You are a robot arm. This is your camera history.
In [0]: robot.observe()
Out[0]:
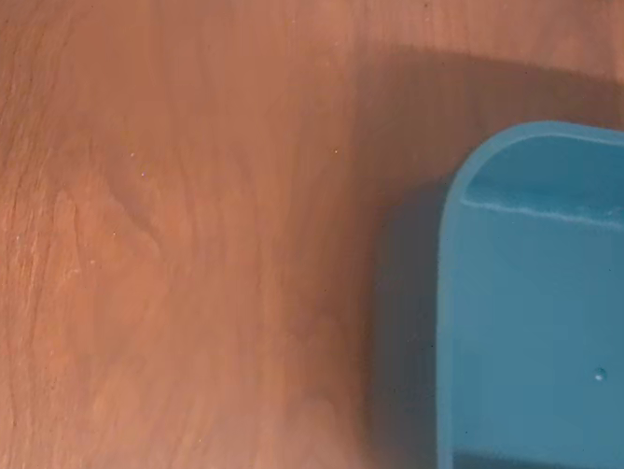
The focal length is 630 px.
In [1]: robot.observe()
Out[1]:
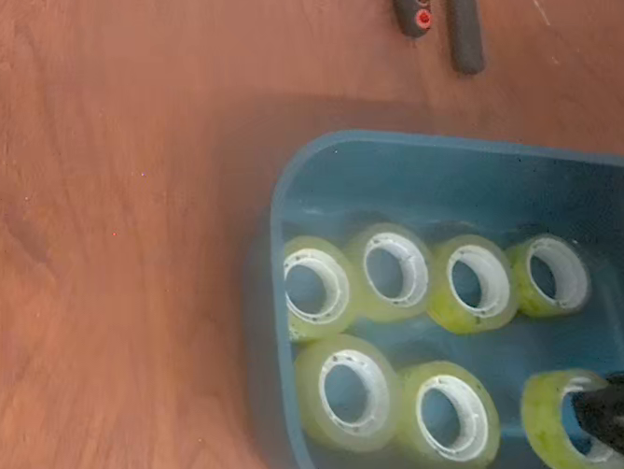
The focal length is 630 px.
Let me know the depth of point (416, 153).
342 mm
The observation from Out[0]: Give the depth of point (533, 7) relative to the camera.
371 mm
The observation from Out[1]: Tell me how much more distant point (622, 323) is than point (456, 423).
66 mm
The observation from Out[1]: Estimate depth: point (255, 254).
314 mm
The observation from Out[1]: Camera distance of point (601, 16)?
514 mm
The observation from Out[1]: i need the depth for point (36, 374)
282 mm
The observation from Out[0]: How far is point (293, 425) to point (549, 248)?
146 mm
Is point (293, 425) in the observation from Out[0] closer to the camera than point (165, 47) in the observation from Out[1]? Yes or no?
yes
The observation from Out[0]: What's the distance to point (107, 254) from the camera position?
266 mm
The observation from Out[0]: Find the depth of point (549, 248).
351 mm
